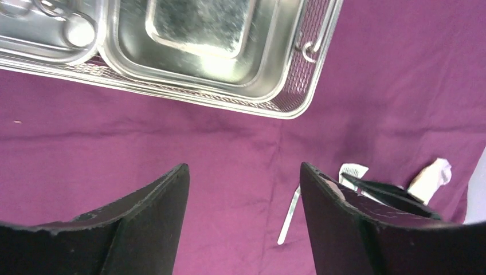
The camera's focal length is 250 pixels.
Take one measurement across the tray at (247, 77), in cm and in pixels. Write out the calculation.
Actual size ≈ 15.8 cm
Edge pixels: (100, 50), (292, 50)
Size in the image = 292 − 100 = 192 px
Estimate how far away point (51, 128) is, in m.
0.22
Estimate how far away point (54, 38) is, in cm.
19.6
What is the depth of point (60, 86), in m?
0.21
